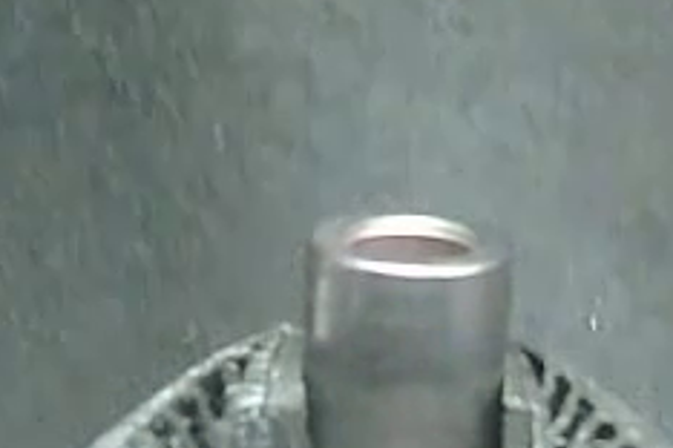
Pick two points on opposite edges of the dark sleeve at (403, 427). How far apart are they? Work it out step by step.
Physical size ≈ 1.8 cm
Edges: (307, 426), (500, 429)
Size in pixels = √((500 − 307)² + (429 − 426)²) = 193 px
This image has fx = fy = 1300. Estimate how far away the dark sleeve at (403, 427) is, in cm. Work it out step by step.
Distance = focal length × physical size / size in pixels = 1300 × 1.8 / 193 = 12.1 cm
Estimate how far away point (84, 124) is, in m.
0.241
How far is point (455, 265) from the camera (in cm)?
11.8
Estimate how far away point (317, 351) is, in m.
0.122
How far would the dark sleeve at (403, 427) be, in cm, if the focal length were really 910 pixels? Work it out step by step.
Distance = focal length × physical size / size in pixels = 910 × 1.8 / 193 = 8.5 cm
